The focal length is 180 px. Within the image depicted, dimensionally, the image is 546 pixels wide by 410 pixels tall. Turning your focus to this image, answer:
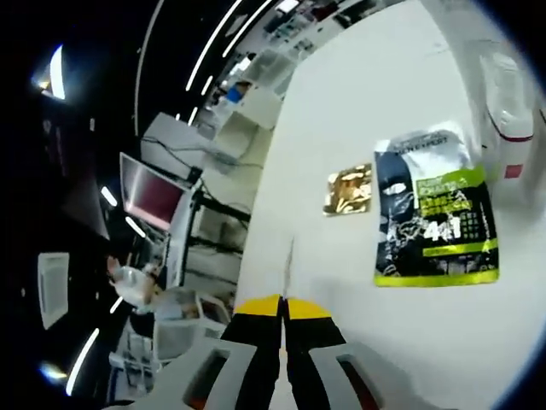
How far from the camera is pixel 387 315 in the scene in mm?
121

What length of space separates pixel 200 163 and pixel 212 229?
2293mm

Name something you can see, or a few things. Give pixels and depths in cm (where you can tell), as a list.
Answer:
- small gold sachet [347, 190]: 21.1 cm
- thin white sachet [288, 256]: 25.4 cm
- pink band [516, 139]

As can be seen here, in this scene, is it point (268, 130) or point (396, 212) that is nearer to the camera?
point (396, 212)

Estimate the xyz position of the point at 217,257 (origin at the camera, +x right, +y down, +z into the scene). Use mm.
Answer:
(-609, 397, 1522)

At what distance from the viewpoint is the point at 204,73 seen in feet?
11.124

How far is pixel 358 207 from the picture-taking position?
18.9 cm

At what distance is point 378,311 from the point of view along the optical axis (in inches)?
5.10

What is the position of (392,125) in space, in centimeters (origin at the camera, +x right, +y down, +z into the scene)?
(13.6, -11.1, 17.9)

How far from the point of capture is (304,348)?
5.7cm

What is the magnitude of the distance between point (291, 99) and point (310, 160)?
350 mm

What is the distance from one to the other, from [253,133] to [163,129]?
2.173 m

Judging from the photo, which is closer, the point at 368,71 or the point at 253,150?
the point at 368,71

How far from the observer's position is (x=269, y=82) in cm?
145.3

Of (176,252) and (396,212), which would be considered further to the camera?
(176,252)

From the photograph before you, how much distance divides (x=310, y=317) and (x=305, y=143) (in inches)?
12.27

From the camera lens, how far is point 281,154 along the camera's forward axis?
40.1cm

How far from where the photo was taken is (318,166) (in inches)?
10.76
